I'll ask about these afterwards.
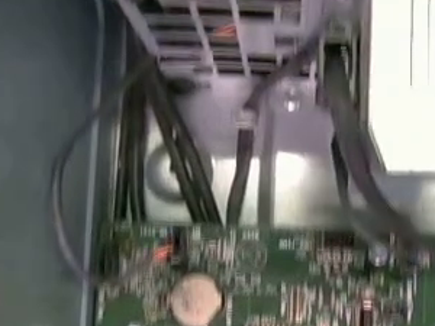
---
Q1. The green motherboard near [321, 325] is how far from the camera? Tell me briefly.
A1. Around 21.8 cm.

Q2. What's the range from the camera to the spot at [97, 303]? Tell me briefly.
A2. About 23.0 cm from the camera.

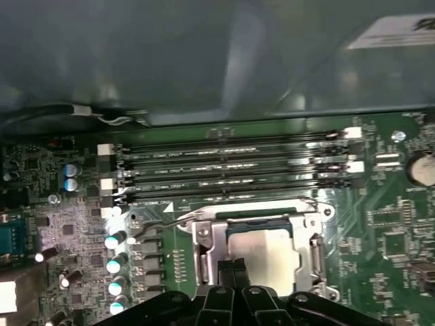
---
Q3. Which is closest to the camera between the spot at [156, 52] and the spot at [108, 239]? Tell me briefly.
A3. It looks like the spot at [156, 52] is nearer.

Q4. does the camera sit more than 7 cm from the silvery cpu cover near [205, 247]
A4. Yep

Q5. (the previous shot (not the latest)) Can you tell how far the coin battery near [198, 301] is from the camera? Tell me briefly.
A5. 21.9 cm or so.

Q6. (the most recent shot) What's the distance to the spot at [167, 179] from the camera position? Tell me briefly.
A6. Maybe 17.2 cm.

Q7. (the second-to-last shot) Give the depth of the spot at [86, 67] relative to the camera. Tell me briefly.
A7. 22.6 cm or so.

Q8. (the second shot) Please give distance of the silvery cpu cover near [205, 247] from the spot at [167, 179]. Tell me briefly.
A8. Best guess: 4.9 cm.

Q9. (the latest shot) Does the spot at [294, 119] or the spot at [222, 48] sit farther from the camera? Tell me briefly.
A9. The spot at [294, 119] is further.

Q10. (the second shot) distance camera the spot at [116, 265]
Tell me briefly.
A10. It's 16.4 cm away.

